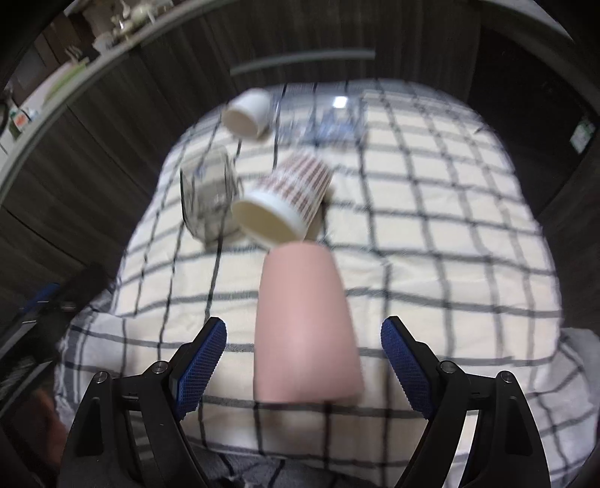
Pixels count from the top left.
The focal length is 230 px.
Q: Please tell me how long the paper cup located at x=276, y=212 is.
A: 0.105 m.
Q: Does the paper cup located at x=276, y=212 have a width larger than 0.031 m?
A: Yes.
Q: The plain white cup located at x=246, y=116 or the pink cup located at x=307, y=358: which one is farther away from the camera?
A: The plain white cup.
